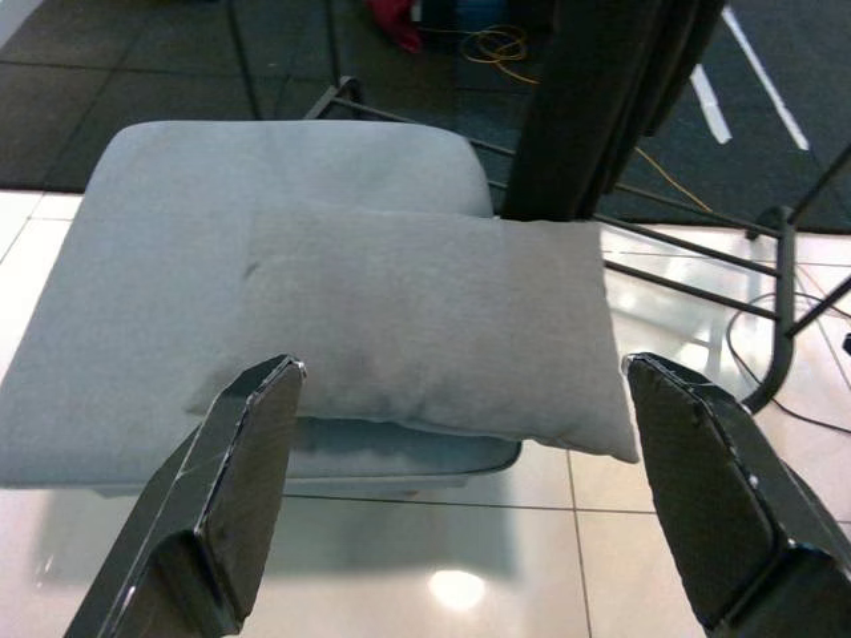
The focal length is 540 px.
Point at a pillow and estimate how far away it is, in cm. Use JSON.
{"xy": [426, 334], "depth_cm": 49.4}
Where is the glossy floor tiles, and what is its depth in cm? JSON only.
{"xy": [452, 585], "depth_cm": 80.7}
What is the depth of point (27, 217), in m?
1.122
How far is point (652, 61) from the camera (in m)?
0.546
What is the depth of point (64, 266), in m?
0.657
